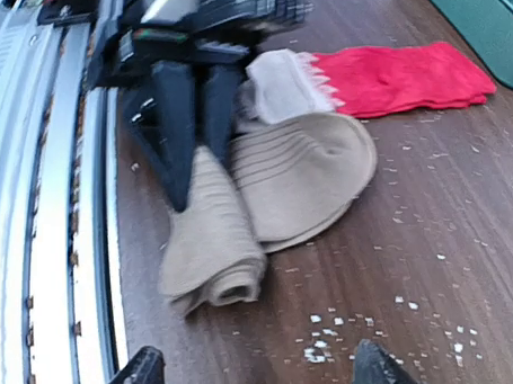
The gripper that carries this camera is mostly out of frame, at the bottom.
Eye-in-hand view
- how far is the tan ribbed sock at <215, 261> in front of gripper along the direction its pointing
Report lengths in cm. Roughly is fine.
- About 8 cm
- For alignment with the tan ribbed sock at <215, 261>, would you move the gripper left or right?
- Left
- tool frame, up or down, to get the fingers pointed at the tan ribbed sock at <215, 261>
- Down
